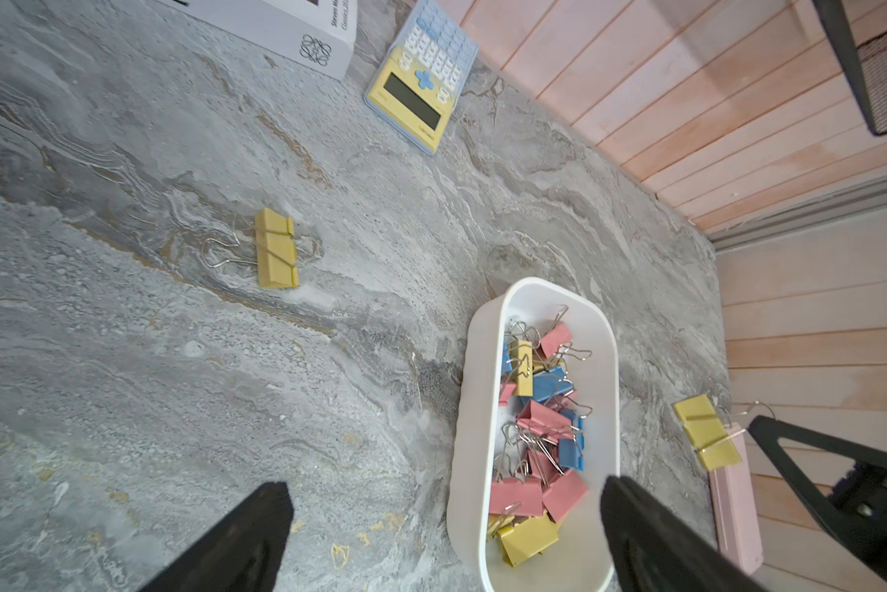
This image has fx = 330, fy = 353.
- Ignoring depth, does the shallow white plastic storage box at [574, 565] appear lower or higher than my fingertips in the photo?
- Lower.
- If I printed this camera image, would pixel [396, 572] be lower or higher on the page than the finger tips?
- Lower.
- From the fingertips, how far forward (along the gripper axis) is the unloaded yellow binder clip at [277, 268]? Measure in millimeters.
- 153 millimeters.
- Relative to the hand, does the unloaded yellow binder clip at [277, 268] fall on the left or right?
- Left.
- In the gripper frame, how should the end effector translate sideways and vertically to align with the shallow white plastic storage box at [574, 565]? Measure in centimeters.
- 11.7 centimeters to the right, 24.7 centimeters down.
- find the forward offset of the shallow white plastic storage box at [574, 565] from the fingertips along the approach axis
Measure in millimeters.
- 105 millimeters.
